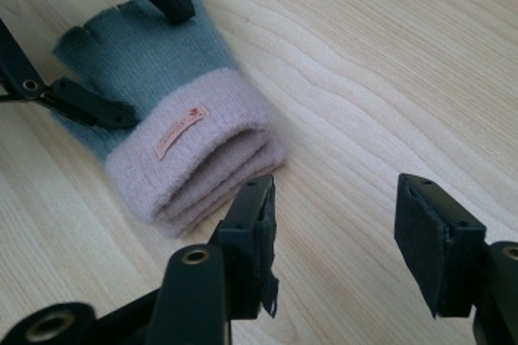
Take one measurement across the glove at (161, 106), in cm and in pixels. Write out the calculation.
True size ≈ 9.9 cm
Edge pixels: (96, 154), (231, 56)
Size in the image = √((231 - 96)² + (154 - 56)²) = 167 px
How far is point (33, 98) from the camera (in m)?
0.15
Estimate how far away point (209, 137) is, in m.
0.14
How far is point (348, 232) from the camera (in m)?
0.17
